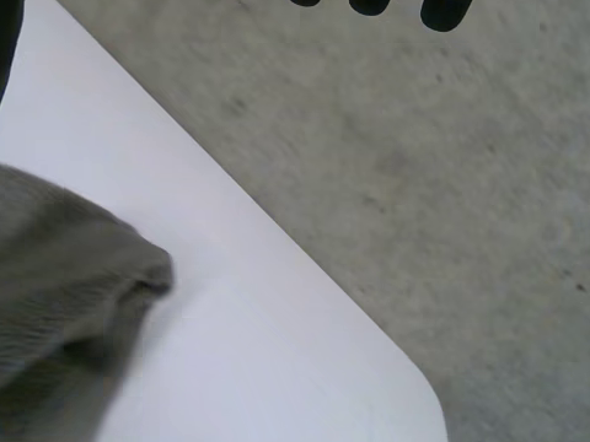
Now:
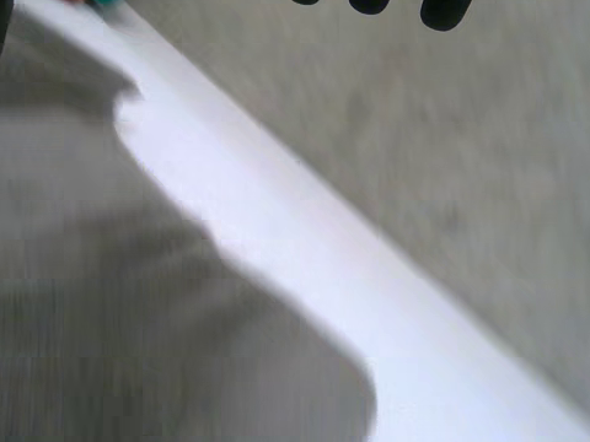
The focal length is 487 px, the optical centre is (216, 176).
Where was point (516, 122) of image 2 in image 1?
[297, 36]
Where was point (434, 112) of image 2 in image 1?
[228, 20]
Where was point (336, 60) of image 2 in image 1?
out of view
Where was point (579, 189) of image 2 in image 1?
[342, 103]
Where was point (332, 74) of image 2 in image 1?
out of view
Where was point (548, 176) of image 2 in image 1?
[319, 89]
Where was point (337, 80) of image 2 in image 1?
out of view
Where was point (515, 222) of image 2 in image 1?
[290, 132]
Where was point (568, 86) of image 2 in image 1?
[341, 5]
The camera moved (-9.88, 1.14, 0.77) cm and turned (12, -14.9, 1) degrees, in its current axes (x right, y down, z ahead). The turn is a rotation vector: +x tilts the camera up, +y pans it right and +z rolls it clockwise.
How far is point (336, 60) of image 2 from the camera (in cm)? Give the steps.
In image 1: out of view, so can't triangulate
Depth ≈ 65.9 cm
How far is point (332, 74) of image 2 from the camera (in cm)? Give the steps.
In image 1: out of view, so can't triangulate
Depth ≈ 66.3 cm
